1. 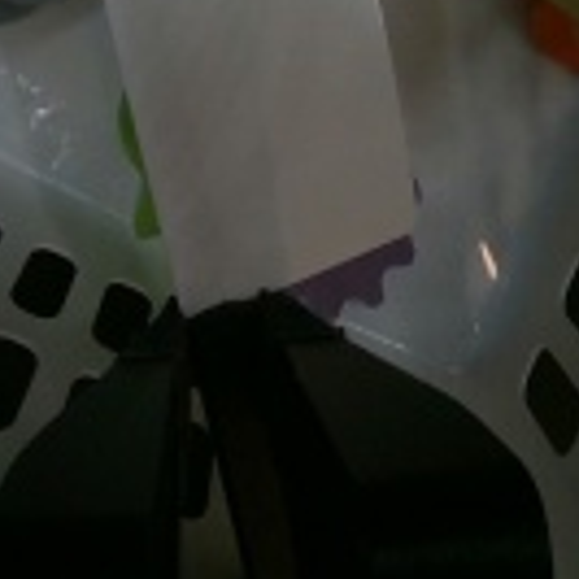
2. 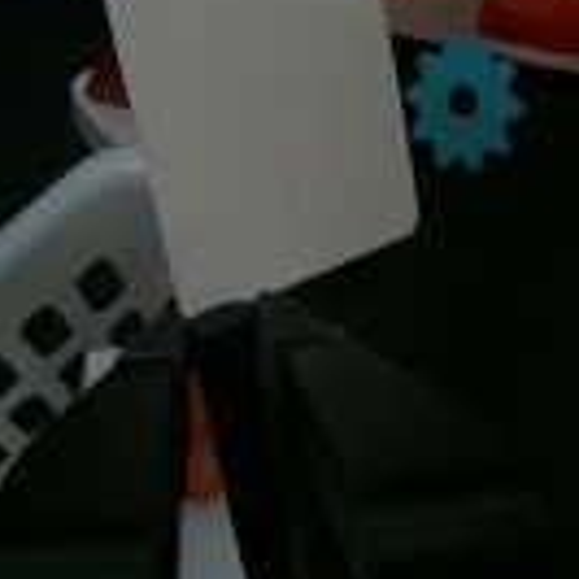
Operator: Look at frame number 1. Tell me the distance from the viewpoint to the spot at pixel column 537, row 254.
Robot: Approx. 23.8 centimetres
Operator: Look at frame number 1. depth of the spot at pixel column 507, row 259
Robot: Approx. 24.3 centimetres
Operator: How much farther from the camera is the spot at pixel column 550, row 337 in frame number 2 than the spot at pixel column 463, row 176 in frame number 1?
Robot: 9.3 centimetres
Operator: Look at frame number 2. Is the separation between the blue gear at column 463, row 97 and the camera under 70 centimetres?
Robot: Yes
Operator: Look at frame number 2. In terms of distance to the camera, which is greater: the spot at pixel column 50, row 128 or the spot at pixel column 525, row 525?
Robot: The spot at pixel column 50, row 128
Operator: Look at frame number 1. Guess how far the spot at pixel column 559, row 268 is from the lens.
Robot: Approx. 23.2 centimetres
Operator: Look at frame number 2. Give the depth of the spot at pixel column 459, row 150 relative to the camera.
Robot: Approx. 34.4 centimetres
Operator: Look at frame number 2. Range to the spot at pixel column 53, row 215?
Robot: Approx. 22.3 centimetres
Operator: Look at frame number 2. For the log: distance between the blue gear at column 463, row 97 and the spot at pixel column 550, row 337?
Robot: Approx. 9.8 centimetres
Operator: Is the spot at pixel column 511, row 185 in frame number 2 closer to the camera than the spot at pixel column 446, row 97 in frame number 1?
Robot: No
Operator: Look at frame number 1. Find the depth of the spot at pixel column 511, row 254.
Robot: Approx. 24.2 centimetres
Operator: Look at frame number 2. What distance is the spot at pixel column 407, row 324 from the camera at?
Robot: Approx. 32.9 centimetres
